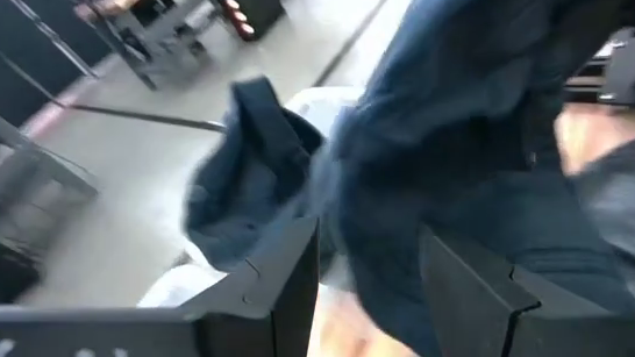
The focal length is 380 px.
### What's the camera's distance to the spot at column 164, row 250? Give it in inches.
Estimated at 81 inches.

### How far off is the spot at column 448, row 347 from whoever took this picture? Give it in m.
Roughly 0.08 metres from the viewpoint.

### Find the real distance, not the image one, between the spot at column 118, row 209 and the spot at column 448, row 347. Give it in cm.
~278 centimetres

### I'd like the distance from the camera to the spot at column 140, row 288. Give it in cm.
About 193 centimetres from the camera.

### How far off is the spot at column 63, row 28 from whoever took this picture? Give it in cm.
Close to 421 centimetres.

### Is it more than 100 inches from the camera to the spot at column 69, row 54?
yes

